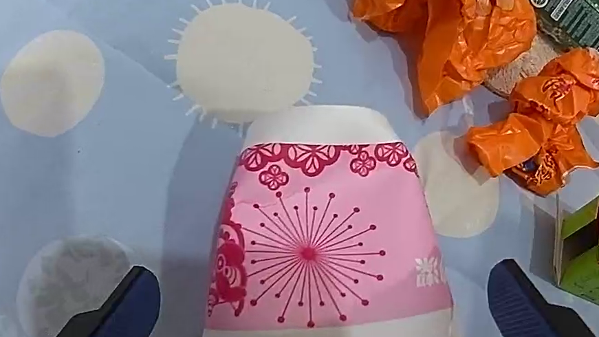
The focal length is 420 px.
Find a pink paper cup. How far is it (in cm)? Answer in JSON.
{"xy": [329, 291], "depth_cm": 10.6}
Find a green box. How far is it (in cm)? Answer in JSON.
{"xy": [573, 15], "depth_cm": 23.2}
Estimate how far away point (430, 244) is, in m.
0.121
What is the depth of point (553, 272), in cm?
18.1
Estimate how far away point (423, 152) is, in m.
0.189
